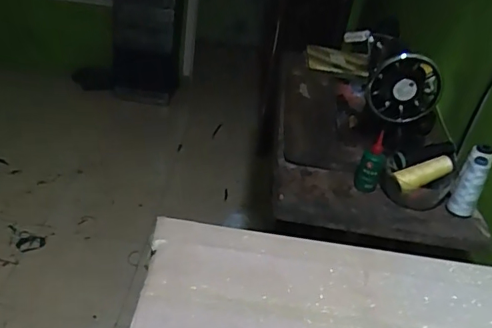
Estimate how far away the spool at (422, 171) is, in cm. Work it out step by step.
Endpoints: (398, 183), (452, 164)
Actual size ≈ 10.8 cm
Size in pixels = √((452 - 398)² + (183 - 164)²) = 57 px
Focal length ≈ 520 px
Distance from the camera = focal length × actual size / size in pixels = 520 × 10.8 / 57 = 98.5 cm
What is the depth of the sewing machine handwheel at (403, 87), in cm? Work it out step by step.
Endpoints: (366, 88), (441, 88)
Actual size ≈ 14.7 cm
Size in pixels = 441 - 366 = 75 px
Distance from the camera = focal length × actual size / size in pixels = 520 × 14.7 / 75 = 101.9 cm
